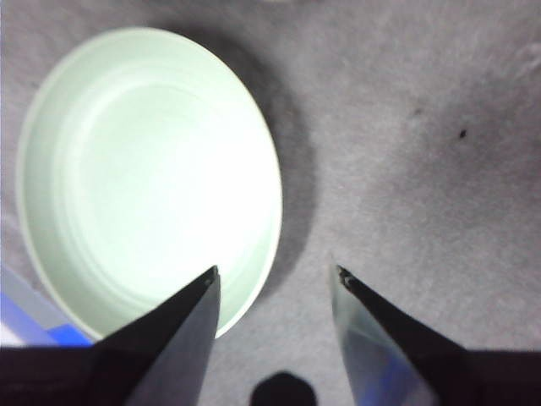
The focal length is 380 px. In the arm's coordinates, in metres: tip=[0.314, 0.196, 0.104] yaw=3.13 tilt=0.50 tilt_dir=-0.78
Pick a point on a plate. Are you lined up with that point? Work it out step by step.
Plate: at (149, 186)
Spot straight below the gripper: (331, 243)
Gap right in the picture ≈ -0.128 m
Gap up in the picture ≈ 0.031 m
Picture right, in the arm's axes = (cos(yaw), sin(yaw)) = (cos(3.13), sin(3.13)) = (-1.000, 0.012)
Picture up, in the arm's axes = (-sin(yaw), cos(yaw)) = (-0.012, -1.000)
Move = gap right * picture right + gap up * picture up = -0.128 * (-1.000, 0.012) + 0.031 * (-0.012, -1.000) = (0.128, -0.033) m
Goal = tip + move = (0.314, 0.196) + (0.128, -0.033) = (0.442, 0.163) m
Length of the move = sqrt(0.128^2 + (-0.033)^2) = 0.132 m
Lined up (within 0.02 m)? 0.132 >= 0.02, so no
